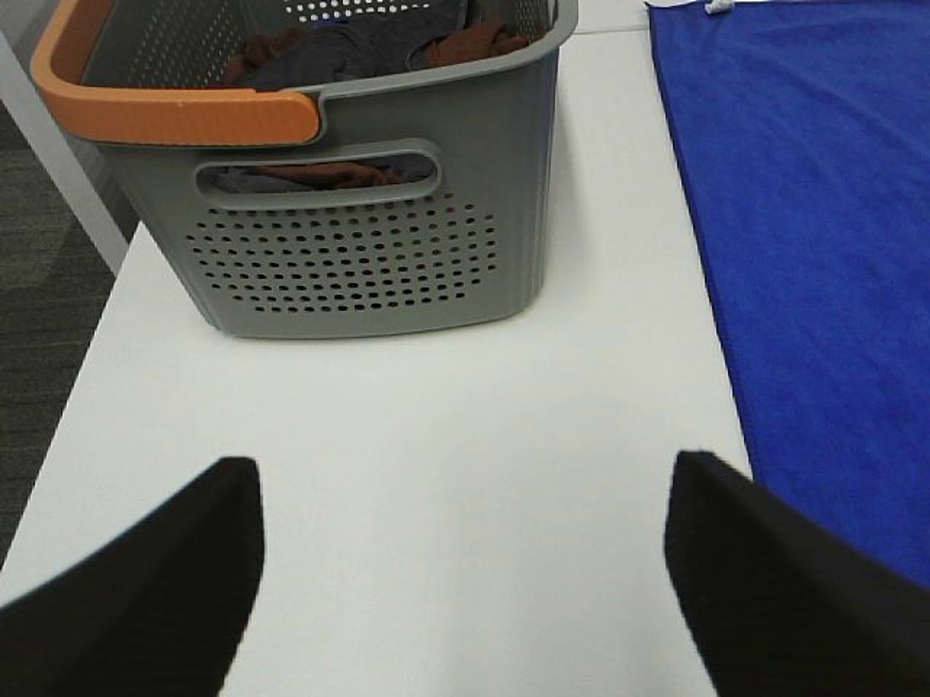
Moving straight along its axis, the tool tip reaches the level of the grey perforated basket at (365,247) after 28.0 centimetres.
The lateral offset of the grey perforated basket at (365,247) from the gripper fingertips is 4.9 centimetres left.
